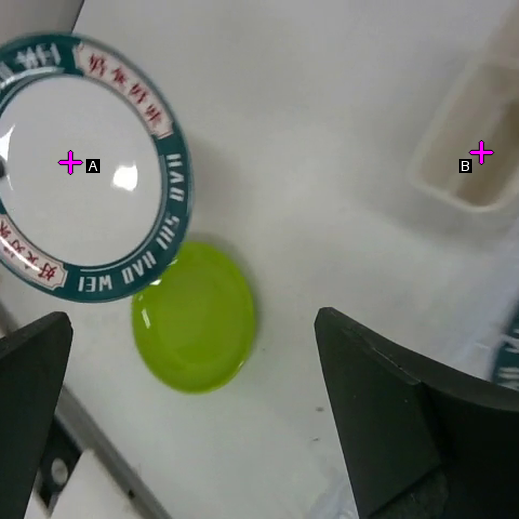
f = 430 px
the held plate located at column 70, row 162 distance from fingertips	203 millimetres.
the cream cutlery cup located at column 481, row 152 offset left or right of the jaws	204 millimetres to the right.
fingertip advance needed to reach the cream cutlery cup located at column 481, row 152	175 millimetres.
